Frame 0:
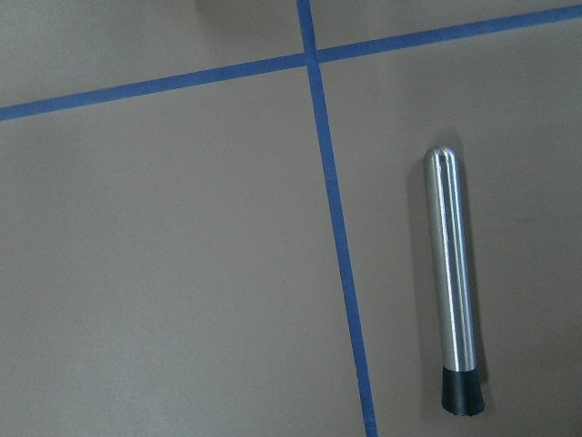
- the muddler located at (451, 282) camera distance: 32.6 cm.
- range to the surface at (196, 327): 35.1 cm.
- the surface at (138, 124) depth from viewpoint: 33.3 cm.
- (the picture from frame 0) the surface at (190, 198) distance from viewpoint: 33.9 cm.
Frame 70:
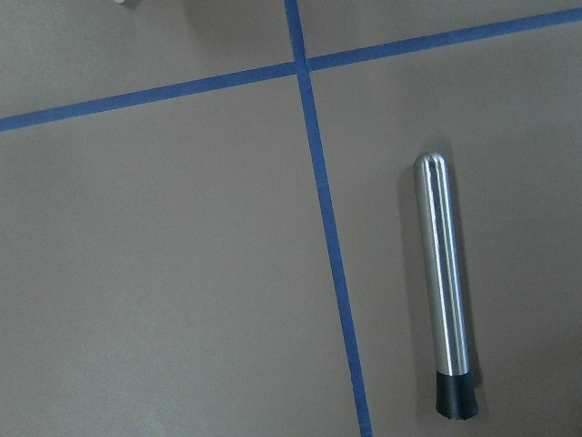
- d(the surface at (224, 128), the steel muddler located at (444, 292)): 21.4 cm.
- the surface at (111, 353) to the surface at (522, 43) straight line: 41.4 cm.
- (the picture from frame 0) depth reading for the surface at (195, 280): 34.7 cm.
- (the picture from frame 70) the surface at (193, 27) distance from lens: 32.6 cm.
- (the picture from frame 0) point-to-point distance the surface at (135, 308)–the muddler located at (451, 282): 25.4 cm.
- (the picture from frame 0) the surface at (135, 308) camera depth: 35.0 cm.
